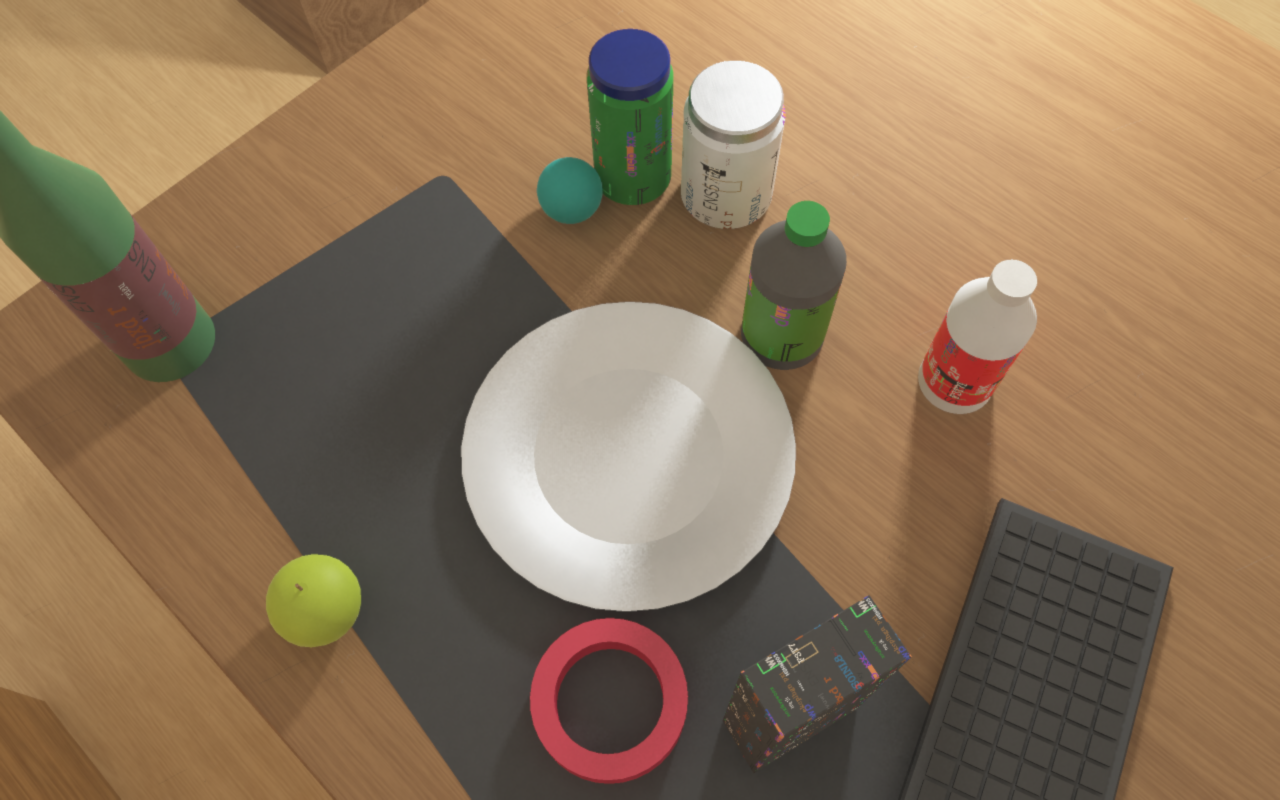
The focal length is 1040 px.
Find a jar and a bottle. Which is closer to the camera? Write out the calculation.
Jar: pixel (631, 115), depth ~ 81.5 cm
Bottle: pixel (980, 338), depth ~ 73.8 cm
Comparison: 73.8 < 81.5
Closer to the camera: bottle
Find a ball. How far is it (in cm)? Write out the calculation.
Pixel: (569, 190)
Opposite edges: (569, 157), (569, 223)
Size in the image = 223 - 157 = 66 px
Actual size ~ 5.5 cm
Depth = focal length * actual size / size in the image = 1040 * 5.5 / 66 = 86.7 cm
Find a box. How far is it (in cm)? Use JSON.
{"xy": [812, 682], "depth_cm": 57.4}
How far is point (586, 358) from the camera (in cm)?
85.2
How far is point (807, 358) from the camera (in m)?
0.85
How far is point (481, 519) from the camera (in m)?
0.78
